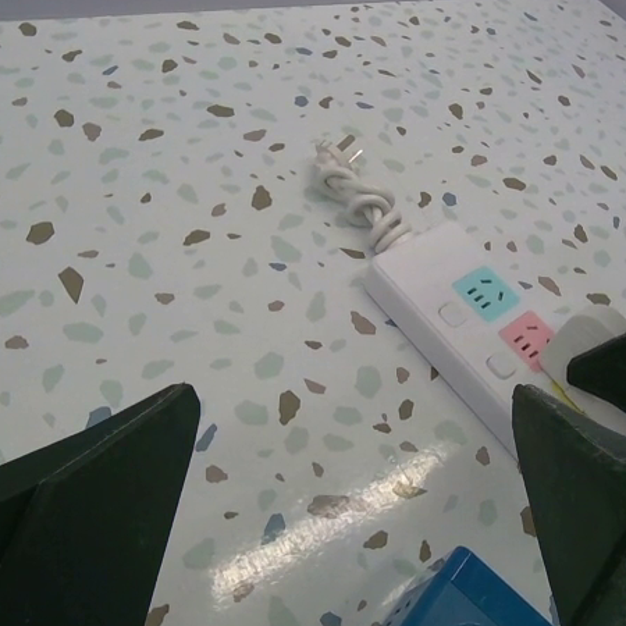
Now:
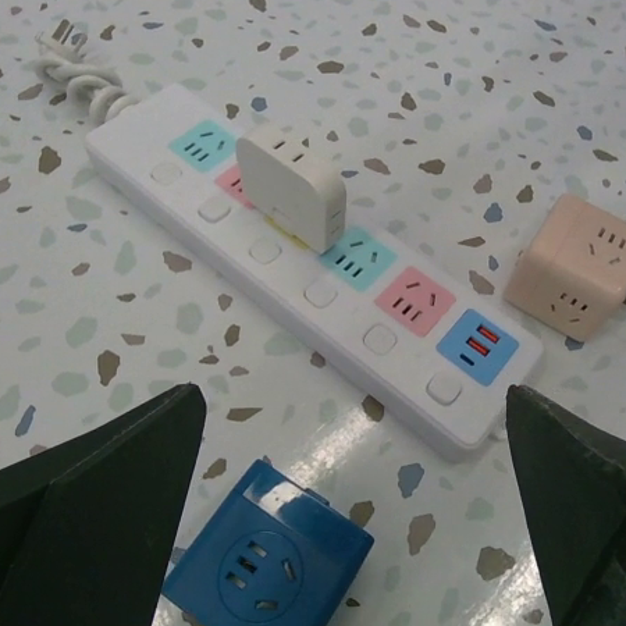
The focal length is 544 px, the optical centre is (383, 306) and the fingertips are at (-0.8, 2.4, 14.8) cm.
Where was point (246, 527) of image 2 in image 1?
[454, 617]
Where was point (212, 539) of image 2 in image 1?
out of view
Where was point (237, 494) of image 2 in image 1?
[444, 579]
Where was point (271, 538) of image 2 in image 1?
out of view
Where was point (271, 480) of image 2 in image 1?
[475, 567]
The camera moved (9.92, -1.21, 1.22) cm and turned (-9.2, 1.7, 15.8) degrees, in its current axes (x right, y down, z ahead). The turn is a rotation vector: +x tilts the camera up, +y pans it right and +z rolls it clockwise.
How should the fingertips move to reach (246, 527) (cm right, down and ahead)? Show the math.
Same point in image 1: (454, 617)
Lens distortion: small
With the camera's turn undone = (454, 617) rotated by (9.2, -1.7, -15.8) degrees = (498, 484)
Disparity in x = 498 − 246 = 252 px
Pixels from centre = 498 − 383 = 115 px
Depth = (focal length × move right − pixels from centre × move ahead) / disparity = (544 × 9.92 − 115 × 1.22) / 252 = (5396.48 − 140.3) / 252 = 5256.18 / 252 = 20.9 cm
Right of the camera = (x − centre x) × depth / focal length = (246 − 383) × 20.9 / 544 = -5.3 cm
Down from the camera = (y − centre y) × depth / focal length = (527 − 306) × 20.9 / 544 = 8.5 cm
From the fingertips = (right, down, depth) − fingertips = (-5.3, 8.5, 20.9) − (-0.8, 2.4, 14.8) = (-4.5, 6.1, 6.1) cm
Between the fingers? no
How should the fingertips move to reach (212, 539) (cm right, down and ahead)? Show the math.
Same point in image 1: out of view, so can't triangulate
Estimated depth ≈ 20.4 cm
Right of the camera = (x − centre x) × depth / focal length = (212 − 383) × 20.4 / 544 = -6.4 cm
Down from the camera = (y − centre y) × depth / focal length = (539 − 306) × 20.4 / 544 = 8.7 cm
From the fingertips = (right, down, depth) − fingertips = (-6.4, 8.7, 20.4) − (-0.8, 2.4, 14.8) = (-5.6, 6.3, 5.6) cm
Between the fingers? no
